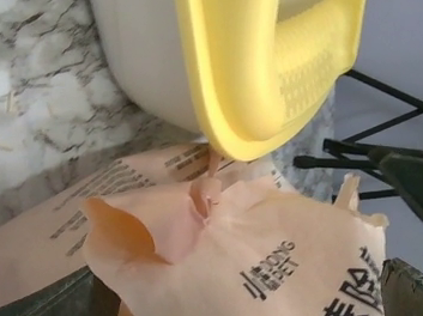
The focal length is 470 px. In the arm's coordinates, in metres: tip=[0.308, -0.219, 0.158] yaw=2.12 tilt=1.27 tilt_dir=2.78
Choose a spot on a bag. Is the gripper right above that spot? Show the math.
Bag: pixel (241, 313)
Spot straight below the gripper: (181, 258)
Error right in the image ≈ 0.000 m
Error up in the image ≈ -0.017 m
Image right, in the arm's axes = (cos(yaw), sin(yaw)) = (cos(2.12), sin(2.12)) = (-0.522, 0.853)
Image up, in the arm's axes = (-sin(yaw), cos(yaw)) = (-0.853, -0.522)
Move = error right · image right + error up · image up = 0.000 · (-0.522, 0.853) + (-0.017) · (-0.853, -0.522) = (0.015, 0.009) m
Target = tip + move = (0.308, -0.219) + (0.015, 0.009) = (0.323, -0.210) m
Distance to move = √(0.015² + 0.009²) = 0.017 m
Lined up (within 0.02 m)? 0.017 < 0.02, so yes
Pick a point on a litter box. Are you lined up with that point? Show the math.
Litter box: pixel (241, 35)
Spot straight below the gripper: (181, 258)
Error right in the image ≈ 0.083 m
Error up in the image ≈ 0.080 m
Image right, in the arm's axes = (cos(yaw), sin(yaw)) = (cos(2.12), sin(2.12)) = (-0.522, 0.853)
Image up, in the arm's axes = (-sin(yaw), cos(yaw)) = (-0.853, -0.522)
Move = error right · image right + error up · image up = 0.083 · (-0.522, 0.853) + 0.080 · (-0.853, -0.522) = (-0.112, 0.029) m
Target = tip + move = (0.308, -0.219) + (-0.112, 0.029) = (0.196, -0.190) m
Distance to move = √((-0.112)² + 0.029²) = 0.116 m
Lined up (within 0.02 m)? 0.116 ≥ 0.02, so no
